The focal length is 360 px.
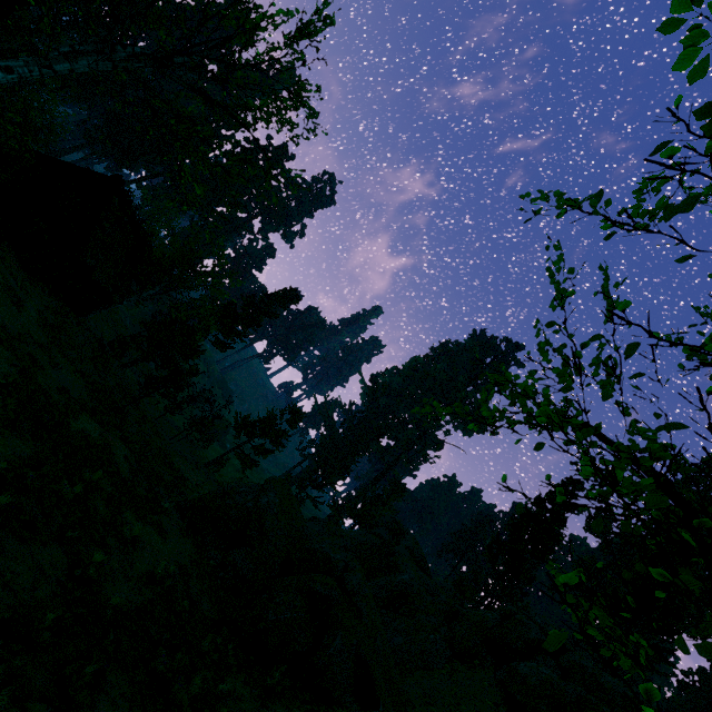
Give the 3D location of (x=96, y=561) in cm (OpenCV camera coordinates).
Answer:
(-557, 440, 763)

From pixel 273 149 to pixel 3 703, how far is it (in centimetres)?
8603

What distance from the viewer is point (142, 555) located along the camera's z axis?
10.9 meters

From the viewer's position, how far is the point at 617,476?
2621 mm

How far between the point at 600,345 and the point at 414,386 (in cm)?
6908

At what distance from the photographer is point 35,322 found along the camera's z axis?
19.2 meters

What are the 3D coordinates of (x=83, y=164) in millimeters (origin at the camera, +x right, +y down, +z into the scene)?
(-60934, -42990, 79750)

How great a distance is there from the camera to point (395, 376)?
240 ft

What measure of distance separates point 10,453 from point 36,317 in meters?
15.9

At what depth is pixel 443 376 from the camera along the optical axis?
6644 centimetres

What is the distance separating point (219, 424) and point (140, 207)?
143ft

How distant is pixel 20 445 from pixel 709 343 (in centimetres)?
1259

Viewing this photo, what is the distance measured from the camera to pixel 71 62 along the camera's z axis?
13.2 meters

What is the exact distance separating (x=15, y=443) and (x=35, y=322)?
1460cm

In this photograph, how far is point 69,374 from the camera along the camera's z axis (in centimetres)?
1909

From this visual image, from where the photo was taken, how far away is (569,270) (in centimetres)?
337

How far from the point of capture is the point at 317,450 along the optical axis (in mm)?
72375

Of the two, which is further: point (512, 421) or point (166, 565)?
point (166, 565)

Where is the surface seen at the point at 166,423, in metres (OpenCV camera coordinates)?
(-26.26, 9.32, 49.28)
